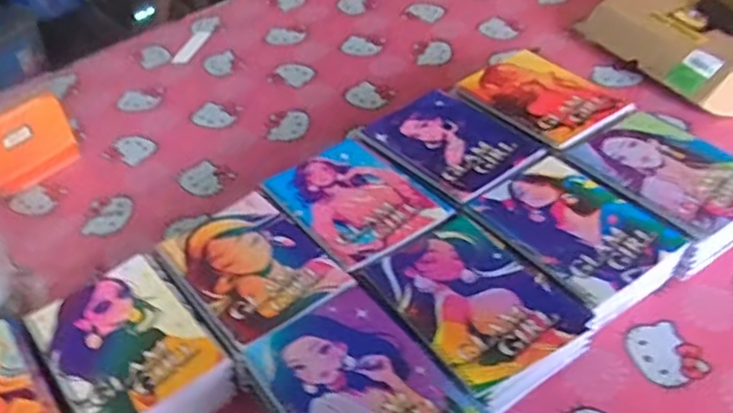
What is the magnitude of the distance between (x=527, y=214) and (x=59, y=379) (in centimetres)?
56.1

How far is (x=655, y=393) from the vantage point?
2.343 feet

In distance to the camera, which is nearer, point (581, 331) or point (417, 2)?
point (581, 331)

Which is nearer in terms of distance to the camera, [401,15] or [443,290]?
[443,290]

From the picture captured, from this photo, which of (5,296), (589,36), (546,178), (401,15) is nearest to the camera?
(5,296)

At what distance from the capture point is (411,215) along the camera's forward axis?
811 millimetres

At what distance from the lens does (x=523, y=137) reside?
36.48 inches

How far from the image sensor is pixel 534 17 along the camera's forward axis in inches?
54.77

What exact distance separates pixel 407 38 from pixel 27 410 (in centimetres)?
95.8

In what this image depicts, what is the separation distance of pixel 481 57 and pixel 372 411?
32.06 inches

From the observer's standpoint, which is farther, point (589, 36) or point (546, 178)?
point (589, 36)

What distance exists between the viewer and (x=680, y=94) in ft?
3.600

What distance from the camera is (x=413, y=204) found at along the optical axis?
2.692 ft

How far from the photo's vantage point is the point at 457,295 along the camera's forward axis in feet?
2.345

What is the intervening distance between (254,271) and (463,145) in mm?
339

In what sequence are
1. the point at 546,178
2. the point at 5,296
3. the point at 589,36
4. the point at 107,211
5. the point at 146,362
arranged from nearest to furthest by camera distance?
the point at 146,362, the point at 5,296, the point at 546,178, the point at 107,211, the point at 589,36

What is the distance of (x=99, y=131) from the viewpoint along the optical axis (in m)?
1.104

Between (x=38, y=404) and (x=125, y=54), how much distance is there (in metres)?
0.832

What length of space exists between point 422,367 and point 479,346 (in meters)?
0.064

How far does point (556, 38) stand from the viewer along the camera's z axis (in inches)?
51.23

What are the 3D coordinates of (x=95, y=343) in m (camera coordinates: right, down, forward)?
(-0.291, 0.147, 0.674)

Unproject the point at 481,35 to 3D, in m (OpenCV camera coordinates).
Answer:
(0.214, -0.320, 1.280)

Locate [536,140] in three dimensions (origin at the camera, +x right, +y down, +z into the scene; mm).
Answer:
(230, -89, 923)
